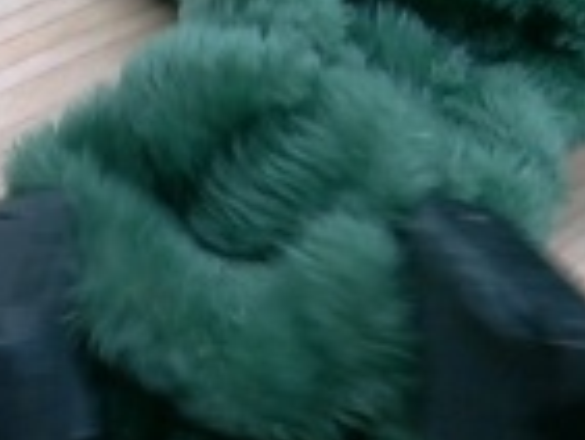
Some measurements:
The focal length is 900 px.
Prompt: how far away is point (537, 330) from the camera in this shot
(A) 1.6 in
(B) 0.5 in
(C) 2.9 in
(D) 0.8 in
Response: C

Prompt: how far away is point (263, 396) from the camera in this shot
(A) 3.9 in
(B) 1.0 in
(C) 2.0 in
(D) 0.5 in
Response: A

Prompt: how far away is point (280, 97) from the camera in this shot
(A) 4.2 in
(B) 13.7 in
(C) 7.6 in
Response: A

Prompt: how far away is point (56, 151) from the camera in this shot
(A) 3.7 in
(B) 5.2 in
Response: A

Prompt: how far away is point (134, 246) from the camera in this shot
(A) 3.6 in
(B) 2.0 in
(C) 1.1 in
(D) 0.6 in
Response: A

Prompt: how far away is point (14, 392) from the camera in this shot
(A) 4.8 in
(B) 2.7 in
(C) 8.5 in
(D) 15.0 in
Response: B

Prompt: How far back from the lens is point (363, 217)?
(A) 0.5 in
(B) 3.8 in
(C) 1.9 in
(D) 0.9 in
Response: B

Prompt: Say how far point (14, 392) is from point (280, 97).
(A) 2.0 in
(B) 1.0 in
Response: A

